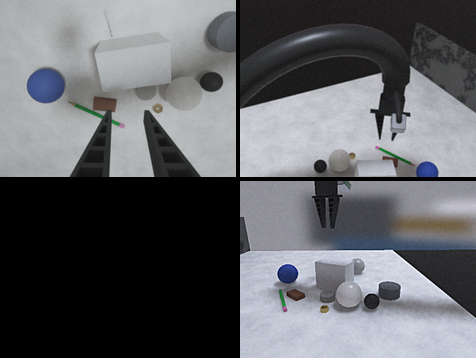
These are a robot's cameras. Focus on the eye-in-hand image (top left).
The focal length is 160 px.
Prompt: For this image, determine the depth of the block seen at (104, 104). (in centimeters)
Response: 34.6 centimeters

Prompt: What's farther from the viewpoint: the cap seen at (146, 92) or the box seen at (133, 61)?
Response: the cap

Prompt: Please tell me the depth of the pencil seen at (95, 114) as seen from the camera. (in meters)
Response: 0.367 meters

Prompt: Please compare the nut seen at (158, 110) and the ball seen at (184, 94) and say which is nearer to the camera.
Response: the ball

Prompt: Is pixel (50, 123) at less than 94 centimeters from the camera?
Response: yes

